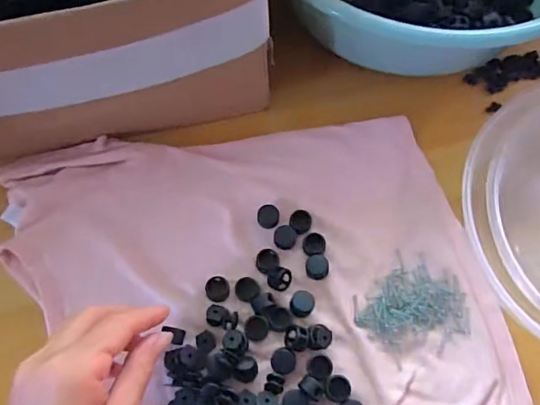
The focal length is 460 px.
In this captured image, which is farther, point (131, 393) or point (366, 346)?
point (366, 346)

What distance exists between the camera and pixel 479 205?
1.088 feet

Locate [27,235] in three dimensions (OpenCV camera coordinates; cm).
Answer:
(-18.2, 2.5, 34.6)

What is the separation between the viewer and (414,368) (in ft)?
1.048

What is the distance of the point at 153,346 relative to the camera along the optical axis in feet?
0.906

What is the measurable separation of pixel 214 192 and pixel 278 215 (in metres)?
0.054

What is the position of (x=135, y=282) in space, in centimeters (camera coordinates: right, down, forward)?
(-9.9, 5.9, 33.9)

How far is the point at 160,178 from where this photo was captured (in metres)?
0.367

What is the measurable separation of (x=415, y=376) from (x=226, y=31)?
10.43 inches

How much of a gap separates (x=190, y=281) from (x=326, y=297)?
0.329 ft

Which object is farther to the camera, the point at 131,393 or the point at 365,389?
the point at 365,389

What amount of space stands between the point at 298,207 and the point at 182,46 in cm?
14.3

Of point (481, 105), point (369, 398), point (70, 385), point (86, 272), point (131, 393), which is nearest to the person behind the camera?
point (70, 385)

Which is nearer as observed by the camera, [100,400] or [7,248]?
[100,400]

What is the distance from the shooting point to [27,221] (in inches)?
13.71

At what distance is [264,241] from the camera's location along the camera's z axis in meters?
0.351

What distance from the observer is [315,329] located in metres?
0.317

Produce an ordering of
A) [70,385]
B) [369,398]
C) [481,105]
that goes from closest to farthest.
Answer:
1. [70,385]
2. [369,398]
3. [481,105]

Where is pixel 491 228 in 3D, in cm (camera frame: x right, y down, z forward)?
(15.6, 1.8, 32.5)

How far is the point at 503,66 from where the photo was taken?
1.386ft

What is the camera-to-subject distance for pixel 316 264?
0.340 m

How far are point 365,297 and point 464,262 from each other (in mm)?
85

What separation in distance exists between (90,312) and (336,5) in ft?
0.886
